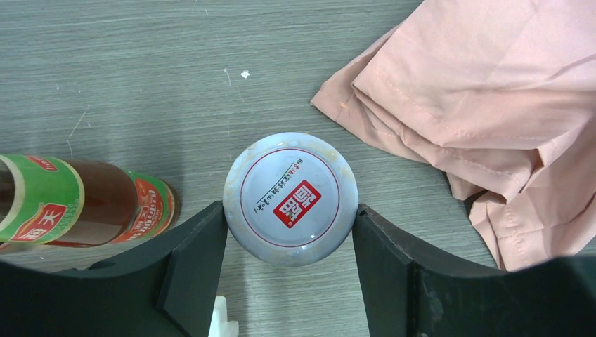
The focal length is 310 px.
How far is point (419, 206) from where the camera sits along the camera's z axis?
0.278m

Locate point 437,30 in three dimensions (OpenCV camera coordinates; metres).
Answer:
(0.116, -0.114, 0.243)

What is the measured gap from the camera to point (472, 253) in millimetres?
273

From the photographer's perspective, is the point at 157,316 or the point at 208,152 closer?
the point at 157,316

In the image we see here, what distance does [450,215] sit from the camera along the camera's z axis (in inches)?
10.94

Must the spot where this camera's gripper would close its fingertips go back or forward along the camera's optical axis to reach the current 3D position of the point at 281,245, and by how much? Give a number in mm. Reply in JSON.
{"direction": "back", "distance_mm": 19}

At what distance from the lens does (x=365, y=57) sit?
26.4cm

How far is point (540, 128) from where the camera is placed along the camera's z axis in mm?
230

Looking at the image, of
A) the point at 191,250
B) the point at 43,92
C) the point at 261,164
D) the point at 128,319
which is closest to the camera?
the point at 128,319

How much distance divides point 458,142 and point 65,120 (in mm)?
352

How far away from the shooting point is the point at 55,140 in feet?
0.916

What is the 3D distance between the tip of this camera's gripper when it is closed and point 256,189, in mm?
22

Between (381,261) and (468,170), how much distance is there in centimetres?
18.2

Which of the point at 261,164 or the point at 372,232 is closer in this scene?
the point at 372,232

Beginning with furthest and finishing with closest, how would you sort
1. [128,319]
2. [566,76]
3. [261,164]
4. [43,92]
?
[43,92] > [566,76] > [261,164] > [128,319]

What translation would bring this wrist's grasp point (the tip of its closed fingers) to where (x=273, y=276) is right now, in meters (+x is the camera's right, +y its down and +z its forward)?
(-0.015, 0.074, 0.117)

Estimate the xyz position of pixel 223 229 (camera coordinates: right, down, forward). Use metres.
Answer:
(-0.032, 0.026, 0.138)

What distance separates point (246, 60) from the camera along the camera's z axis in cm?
29.6

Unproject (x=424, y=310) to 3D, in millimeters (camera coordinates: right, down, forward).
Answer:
(29, 31, 67)

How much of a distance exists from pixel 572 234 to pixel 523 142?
0.094 metres

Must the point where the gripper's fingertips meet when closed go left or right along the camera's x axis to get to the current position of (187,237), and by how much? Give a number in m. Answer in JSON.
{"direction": "left", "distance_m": 0.031}

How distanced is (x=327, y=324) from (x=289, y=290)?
0.043 metres

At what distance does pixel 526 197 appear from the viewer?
26.9 centimetres

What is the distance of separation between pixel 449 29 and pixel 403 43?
0.120 feet

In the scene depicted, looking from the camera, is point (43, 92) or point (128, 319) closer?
point (128, 319)

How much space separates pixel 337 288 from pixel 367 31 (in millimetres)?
250

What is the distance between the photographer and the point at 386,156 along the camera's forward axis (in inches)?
11.21
